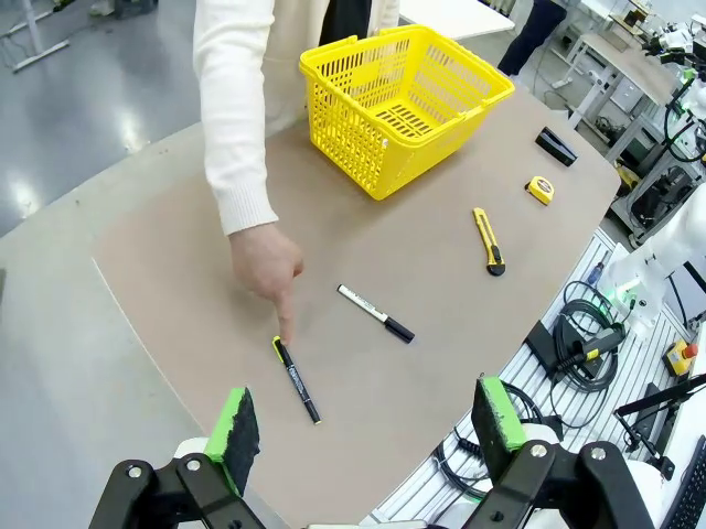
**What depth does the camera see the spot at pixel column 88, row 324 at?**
128.6 cm from the camera.

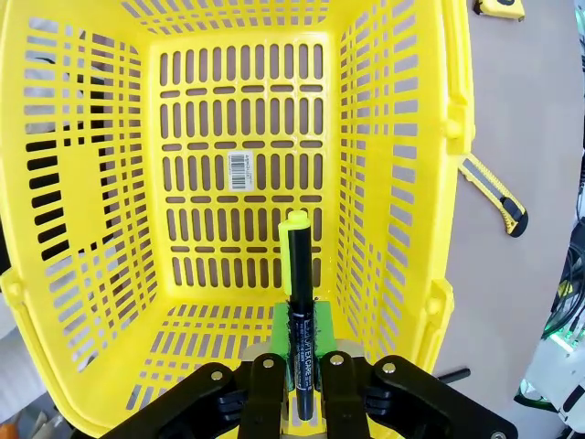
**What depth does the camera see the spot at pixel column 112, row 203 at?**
25.4 cm from the camera.

